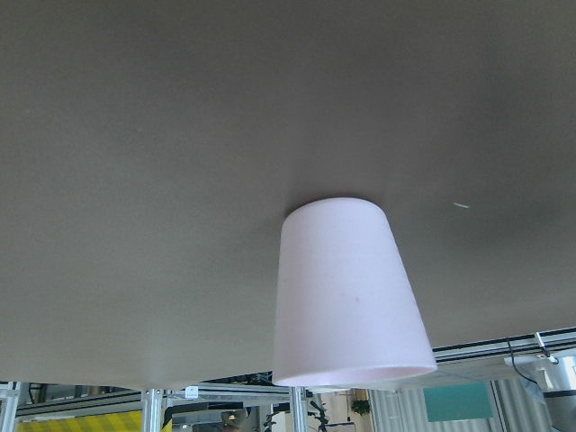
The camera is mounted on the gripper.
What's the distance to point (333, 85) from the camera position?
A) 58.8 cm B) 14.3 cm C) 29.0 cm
B
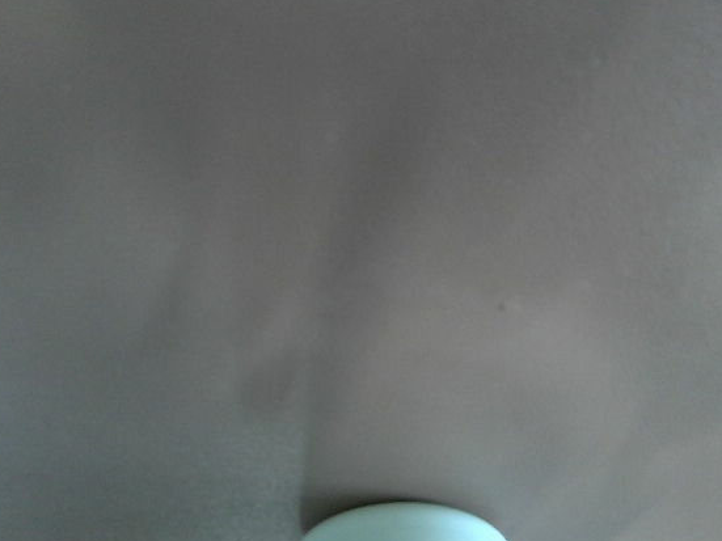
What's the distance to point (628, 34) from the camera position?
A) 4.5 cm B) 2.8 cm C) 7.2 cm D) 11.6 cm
C
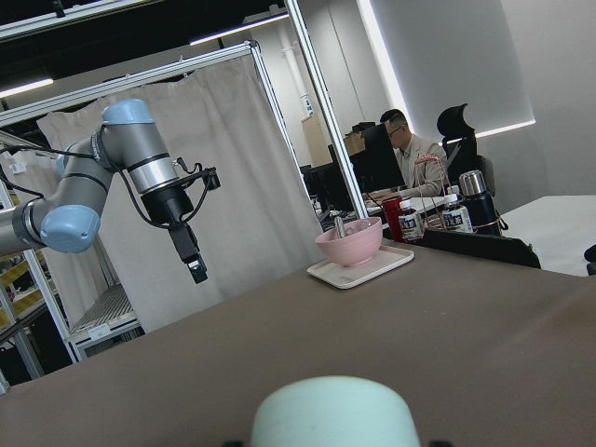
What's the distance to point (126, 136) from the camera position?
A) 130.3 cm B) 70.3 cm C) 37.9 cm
B
